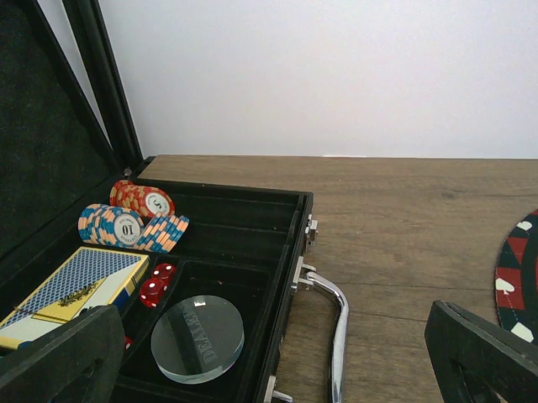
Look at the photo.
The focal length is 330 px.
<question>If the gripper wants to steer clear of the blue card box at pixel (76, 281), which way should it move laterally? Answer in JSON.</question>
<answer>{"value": "right"}</answer>
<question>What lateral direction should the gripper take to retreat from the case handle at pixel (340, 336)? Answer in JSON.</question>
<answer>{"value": "left"}</answer>
